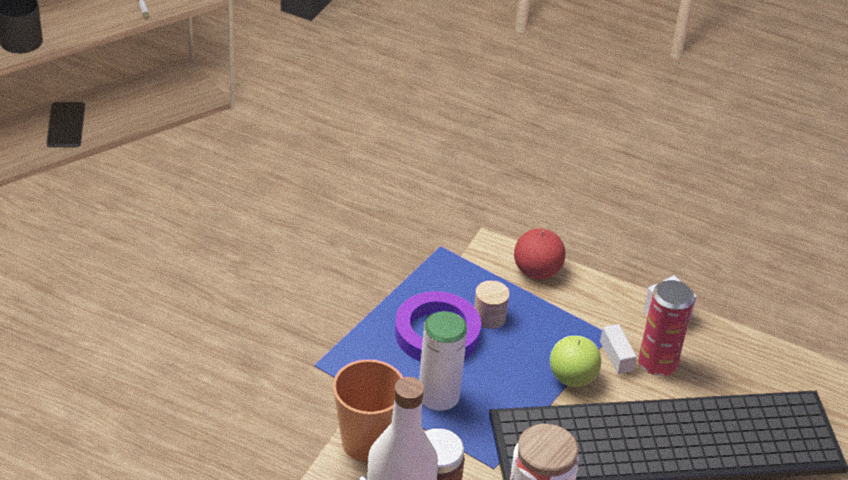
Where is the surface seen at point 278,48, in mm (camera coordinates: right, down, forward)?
(-343, -452, 3795)

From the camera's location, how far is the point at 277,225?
10.963 feet

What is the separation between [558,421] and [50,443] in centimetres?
120.2

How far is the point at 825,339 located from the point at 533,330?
48.12 inches

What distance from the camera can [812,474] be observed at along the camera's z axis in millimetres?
2004

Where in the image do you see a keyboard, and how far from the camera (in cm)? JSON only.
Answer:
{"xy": [686, 437], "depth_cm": 201.9}

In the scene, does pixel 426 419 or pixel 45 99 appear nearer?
pixel 426 419

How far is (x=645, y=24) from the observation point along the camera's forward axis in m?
3.963

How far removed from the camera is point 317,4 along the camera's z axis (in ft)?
12.714

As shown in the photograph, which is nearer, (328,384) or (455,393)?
(455,393)

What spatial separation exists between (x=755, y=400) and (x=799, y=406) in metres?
0.057

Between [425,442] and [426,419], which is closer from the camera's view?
[425,442]

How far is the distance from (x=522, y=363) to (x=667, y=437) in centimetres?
22.0

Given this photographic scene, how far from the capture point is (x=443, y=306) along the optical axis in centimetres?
216.5

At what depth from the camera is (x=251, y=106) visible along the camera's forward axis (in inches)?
142.82

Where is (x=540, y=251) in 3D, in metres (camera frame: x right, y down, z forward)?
(0.159, 0.016, 2.195)

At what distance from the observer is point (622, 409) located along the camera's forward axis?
6.714 feet

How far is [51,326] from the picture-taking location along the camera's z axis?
10.140 feet
